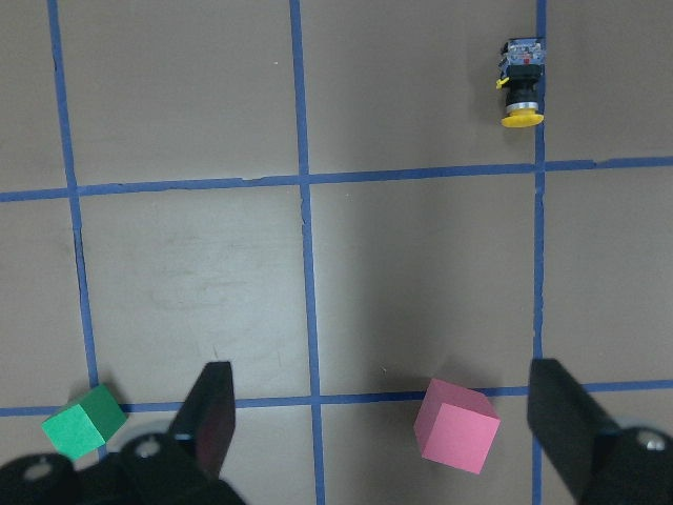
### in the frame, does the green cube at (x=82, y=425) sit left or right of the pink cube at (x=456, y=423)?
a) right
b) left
b

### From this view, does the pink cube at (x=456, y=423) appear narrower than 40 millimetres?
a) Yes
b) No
b

